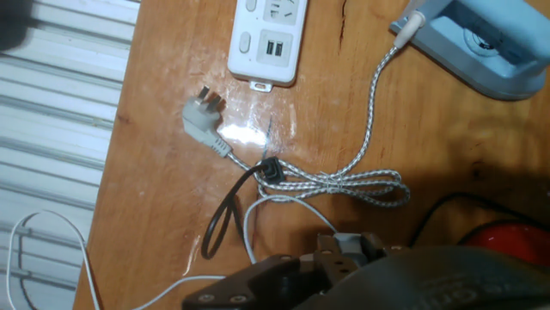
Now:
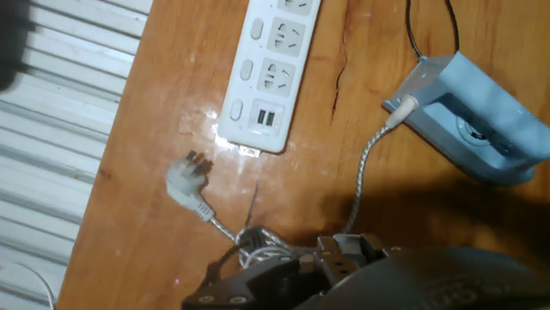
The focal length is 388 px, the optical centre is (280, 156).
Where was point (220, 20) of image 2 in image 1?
out of view
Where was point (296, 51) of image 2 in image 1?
out of view
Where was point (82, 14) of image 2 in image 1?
out of view
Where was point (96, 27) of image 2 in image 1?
out of view
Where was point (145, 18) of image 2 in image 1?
out of view
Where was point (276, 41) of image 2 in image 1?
out of view
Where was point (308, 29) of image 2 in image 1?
out of view
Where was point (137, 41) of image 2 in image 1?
out of view
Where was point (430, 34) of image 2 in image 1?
out of view
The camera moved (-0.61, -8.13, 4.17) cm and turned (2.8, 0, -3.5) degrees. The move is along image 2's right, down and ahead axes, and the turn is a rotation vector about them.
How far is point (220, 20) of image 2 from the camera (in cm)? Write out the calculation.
Same point in image 1: out of view, so can't triangulate
Depth ≈ 39.7 cm
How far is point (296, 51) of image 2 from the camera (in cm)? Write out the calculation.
Same point in image 1: out of view, so can't triangulate
Depth ≈ 36.4 cm
